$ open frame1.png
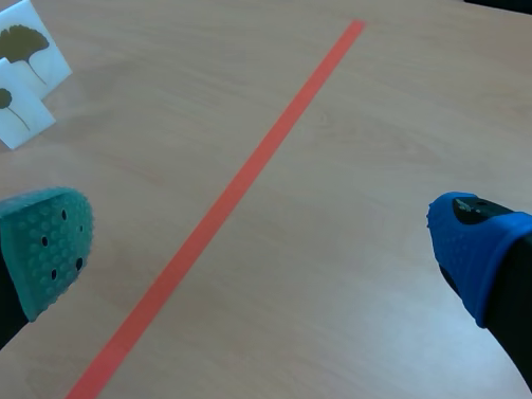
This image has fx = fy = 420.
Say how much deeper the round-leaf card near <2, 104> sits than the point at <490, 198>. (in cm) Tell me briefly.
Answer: Around 8.5 centimeters, I think.
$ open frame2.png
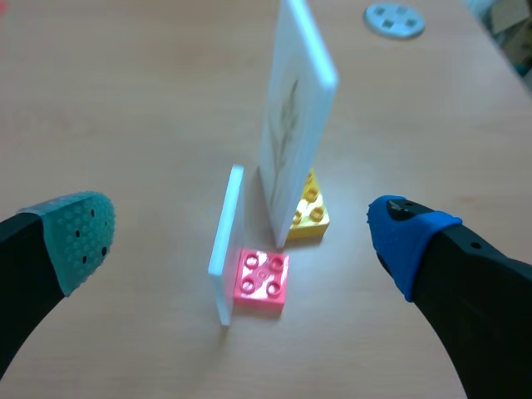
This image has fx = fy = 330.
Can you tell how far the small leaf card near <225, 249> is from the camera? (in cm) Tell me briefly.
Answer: Somewhere near 14.1 centimeters.
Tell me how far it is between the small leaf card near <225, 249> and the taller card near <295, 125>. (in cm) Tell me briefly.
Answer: Roughly 6.7 centimeters.
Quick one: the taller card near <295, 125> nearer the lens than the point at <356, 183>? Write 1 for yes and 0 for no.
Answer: 1
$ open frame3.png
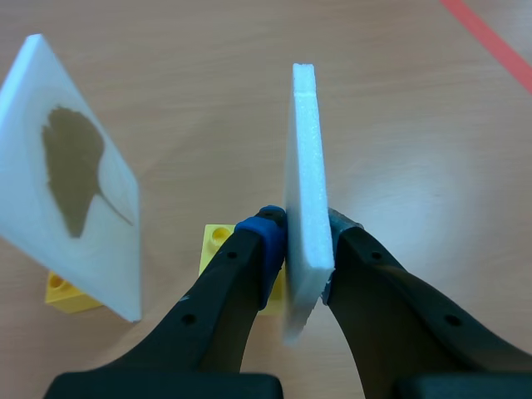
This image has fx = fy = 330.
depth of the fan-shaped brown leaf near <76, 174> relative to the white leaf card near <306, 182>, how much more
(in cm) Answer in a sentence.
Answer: It's 3.3 centimeters farther away.
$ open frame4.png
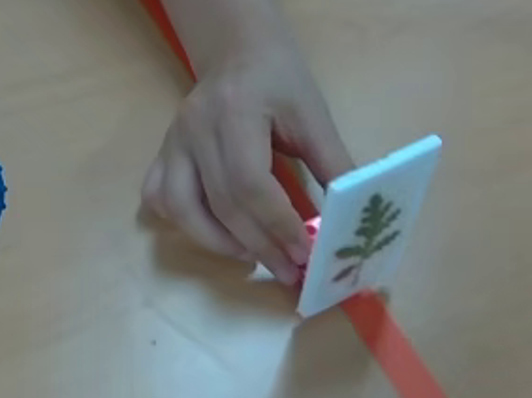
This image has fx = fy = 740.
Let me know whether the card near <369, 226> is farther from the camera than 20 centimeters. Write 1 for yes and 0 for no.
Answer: 1
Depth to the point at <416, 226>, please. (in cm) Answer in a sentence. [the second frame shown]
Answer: The depth is 9.0 centimeters.
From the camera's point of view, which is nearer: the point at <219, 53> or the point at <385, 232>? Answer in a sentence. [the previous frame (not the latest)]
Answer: I'd say the point at <385, 232>.
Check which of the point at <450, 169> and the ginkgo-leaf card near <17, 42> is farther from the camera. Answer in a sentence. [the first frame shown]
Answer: That would be the ginkgo-leaf card near <17, 42>.
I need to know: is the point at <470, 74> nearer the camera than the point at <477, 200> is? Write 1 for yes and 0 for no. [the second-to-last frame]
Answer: 0
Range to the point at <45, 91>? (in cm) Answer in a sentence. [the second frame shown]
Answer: Its depth is about 30.2 centimeters.
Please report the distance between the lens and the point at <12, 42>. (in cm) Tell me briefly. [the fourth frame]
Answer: Approximately 45.8 centimeters.
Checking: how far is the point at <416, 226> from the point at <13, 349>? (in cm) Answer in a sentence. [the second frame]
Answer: I'd say 11.1 centimeters.
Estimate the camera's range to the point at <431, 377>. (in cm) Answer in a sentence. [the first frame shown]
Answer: Its depth is about 28.4 centimeters.
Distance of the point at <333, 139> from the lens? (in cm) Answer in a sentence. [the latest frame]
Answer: The camera is 37.3 centimeters from the point at <333, 139>.
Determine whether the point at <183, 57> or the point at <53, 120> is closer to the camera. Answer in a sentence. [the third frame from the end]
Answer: I'd say the point at <53, 120>.
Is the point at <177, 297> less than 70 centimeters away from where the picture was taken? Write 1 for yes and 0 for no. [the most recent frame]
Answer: 1
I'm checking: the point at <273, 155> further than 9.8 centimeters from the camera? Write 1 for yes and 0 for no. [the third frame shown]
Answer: 1
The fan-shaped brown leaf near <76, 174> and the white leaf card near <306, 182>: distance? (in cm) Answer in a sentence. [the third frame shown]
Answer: I'd say 9.4 centimeters.
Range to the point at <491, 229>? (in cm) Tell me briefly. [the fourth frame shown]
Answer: Roughly 41.8 centimeters from the viewpoint.
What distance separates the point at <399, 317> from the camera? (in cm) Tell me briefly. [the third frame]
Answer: Roughly 8.3 centimeters from the viewpoint.
